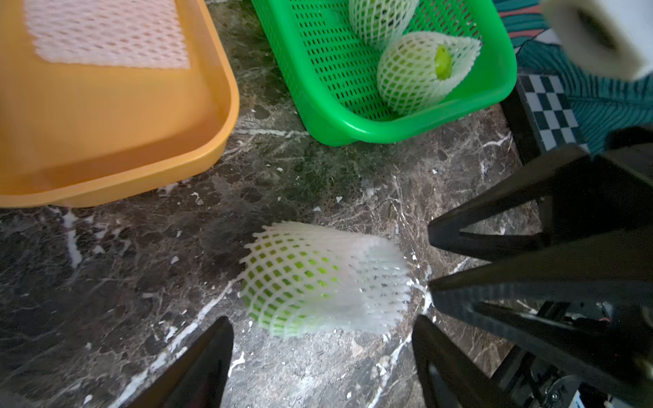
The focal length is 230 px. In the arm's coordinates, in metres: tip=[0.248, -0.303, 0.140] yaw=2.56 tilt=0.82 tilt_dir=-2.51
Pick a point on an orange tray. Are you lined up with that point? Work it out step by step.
Orange tray: at (141, 177)
Spot straight below the gripper: (292, 309)
Offset right in the image ≈ -0.093 m
Offset up in the image ≈ 0.072 m
Image right, in the arm's axes = (cos(yaw), sin(yaw)) = (cos(2.56), sin(2.56)) = (-0.836, 0.549)
Image up, in the arm's axes = (-sin(yaw), cos(yaw)) = (-0.549, -0.836)
Move = offset right × image right + offset up × image up = -0.093 × (-0.836, 0.549) + 0.072 × (-0.549, -0.836) = (0.038, -0.111) m
New position = tip + move = (0.248, -0.303) + (0.038, -0.111) = (0.286, -0.414) m
Distance to move = √(0.038² + (-0.111)²) = 0.117 m
Lined up (within 0.02 m)? 0.117 ≥ 0.02, so no
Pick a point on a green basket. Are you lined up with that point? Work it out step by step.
Green basket: at (353, 130)
Spot straight below the gripper: (292, 309)
Offset right in the image ≈ 0.033 m
Offset up in the image ≈ 0.108 m
Image right, in the arm's axes = (cos(yaw), sin(yaw)) = (cos(2.56), sin(2.56)) = (-0.836, 0.549)
Image up, in the arm's axes = (-sin(yaw), cos(yaw)) = (-0.549, -0.836)
Move = offset right × image right + offset up × image up = 0.033 × (-0.836, 0.549) + 0.108 × (-0.549, -0.836) = (-0.087, -0.072) m
New position = tip + move = (0.248, -0.303) + (-0.087, -0.072) = (0.161, -0.375) m
Distance to move = √((-0.087)² + (-0.072)²) = 0.113 m
Lined up (within 0.02 m)? 0.113 ≥ 0.02, so no
